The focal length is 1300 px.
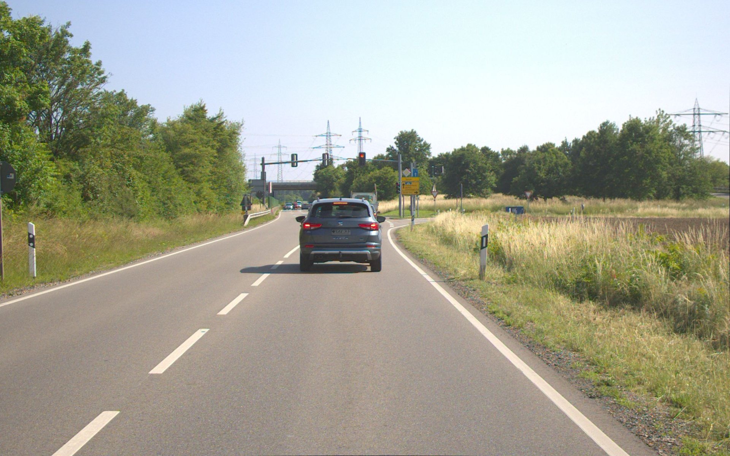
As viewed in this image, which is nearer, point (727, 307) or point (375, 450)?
point (375, 450)

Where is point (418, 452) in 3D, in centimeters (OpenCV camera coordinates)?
(34, 139, 796)

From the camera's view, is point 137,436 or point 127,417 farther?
point 127,417

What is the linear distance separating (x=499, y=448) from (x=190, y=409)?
2537mm

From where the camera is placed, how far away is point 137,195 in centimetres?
5218

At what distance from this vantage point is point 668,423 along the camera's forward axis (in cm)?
902

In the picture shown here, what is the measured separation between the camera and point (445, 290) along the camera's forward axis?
22324mm

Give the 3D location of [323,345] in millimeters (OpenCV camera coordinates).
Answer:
(-416, 1286, 13825)

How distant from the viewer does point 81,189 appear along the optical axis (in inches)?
1751

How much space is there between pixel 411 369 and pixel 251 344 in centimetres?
247

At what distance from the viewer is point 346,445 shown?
8.21 m

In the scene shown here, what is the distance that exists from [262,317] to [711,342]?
5.64 meters

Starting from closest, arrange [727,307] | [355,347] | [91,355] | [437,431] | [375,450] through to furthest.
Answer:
[375,450]
[437,431]
[91,355]
[355,347]
[727,307]

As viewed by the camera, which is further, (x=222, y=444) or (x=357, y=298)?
(x=357, y=298)

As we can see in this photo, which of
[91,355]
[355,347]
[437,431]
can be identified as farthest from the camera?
[355,347]

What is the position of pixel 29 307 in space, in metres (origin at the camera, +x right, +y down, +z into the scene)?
(-4.63, 1.16, 18.11)

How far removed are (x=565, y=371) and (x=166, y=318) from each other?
6526mm

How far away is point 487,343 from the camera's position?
14.1 meters

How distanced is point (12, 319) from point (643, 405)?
944 centimetres

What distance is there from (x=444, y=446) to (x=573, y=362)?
4.67 metres

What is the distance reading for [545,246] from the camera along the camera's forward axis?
1090 inches

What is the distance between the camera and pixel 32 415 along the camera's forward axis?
30.2ft

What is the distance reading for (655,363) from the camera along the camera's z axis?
12.8 m
